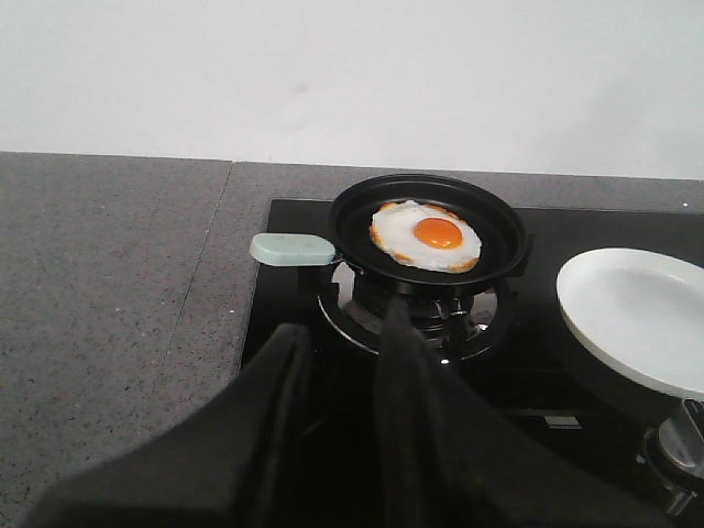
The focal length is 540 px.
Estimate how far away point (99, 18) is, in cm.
60.3
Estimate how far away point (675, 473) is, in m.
0.358
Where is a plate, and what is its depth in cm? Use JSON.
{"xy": [631, 303], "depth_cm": 50.3}
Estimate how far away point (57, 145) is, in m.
0.692
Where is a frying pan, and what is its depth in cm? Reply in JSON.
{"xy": [497, 224], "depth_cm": 46.9}
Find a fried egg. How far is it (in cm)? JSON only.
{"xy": [424, 237], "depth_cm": 45.0}
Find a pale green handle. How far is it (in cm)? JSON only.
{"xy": [272, 248], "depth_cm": 35.8}
